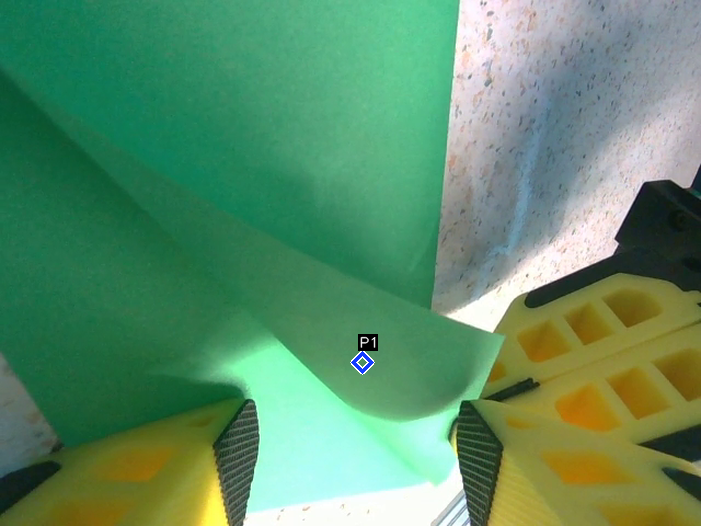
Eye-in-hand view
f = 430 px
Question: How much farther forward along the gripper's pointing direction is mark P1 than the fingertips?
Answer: 1.1 cm

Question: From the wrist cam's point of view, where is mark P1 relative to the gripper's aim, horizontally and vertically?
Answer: 0.1 cm right, 0.7 cm up

